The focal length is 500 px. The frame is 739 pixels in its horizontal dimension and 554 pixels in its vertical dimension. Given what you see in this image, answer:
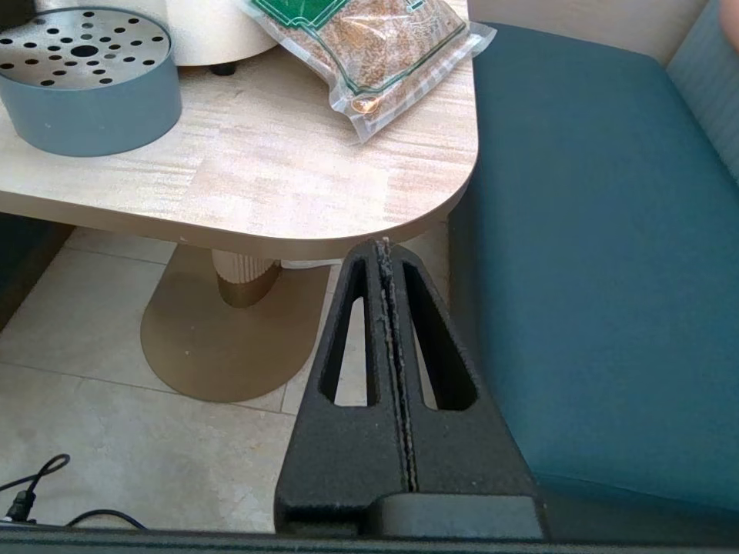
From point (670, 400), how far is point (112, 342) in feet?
3.27

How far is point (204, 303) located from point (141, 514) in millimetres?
452

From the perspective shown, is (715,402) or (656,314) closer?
(715,402)

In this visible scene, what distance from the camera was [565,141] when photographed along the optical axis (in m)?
1.00

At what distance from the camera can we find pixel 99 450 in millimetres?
868

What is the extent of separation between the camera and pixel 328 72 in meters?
0.37

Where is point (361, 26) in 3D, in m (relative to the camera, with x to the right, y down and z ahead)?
(-0.007, -0.193, 0.378)

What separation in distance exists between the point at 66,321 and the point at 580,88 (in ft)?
4.12

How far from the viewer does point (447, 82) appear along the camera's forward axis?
45.0cm

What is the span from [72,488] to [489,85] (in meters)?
1.16

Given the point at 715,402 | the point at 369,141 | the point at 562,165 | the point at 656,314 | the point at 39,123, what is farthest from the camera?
the point at 562,165

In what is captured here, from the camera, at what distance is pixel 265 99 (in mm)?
398

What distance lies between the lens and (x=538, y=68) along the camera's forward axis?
1.19 metres

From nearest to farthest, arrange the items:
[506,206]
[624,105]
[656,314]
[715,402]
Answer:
[715,402] → [656,314] → [506,206] → [624,105]

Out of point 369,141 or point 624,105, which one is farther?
point 624,105

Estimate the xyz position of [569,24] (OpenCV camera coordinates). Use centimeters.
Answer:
(52.4, -66.8, 133.1)

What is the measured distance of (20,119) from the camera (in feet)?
1.01

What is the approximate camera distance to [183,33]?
0.37 metres

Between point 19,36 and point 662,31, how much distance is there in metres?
1.48

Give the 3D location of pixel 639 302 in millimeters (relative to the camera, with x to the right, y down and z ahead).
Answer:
(394, 38, 749)

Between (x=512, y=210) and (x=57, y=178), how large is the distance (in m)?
0.70

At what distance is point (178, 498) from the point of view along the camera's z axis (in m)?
0.85

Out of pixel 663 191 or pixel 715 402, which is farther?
pixel 663 191
